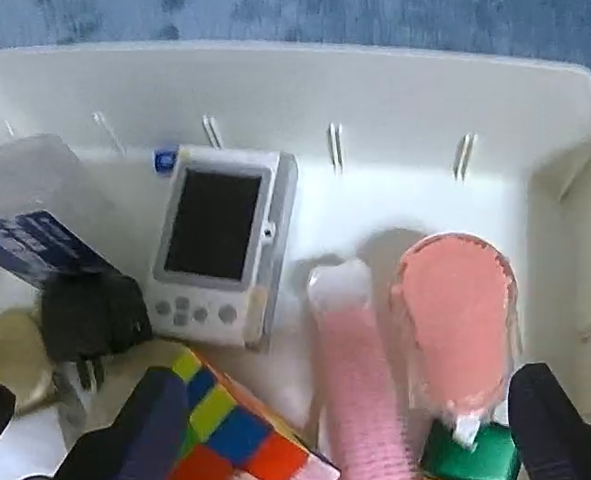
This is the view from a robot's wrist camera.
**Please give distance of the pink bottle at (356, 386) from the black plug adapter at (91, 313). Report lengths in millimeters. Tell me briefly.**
About 109 millimeters.

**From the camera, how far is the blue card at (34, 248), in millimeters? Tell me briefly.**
That's 211 millimeters.

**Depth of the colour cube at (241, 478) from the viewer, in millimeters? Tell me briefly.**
That's 168 millimeters.

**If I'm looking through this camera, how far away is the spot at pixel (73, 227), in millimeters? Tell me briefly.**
Depth: 204 millimeters.

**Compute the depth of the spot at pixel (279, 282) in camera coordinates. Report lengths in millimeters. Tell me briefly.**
Roughly 249 millimeters from the viewpoint.

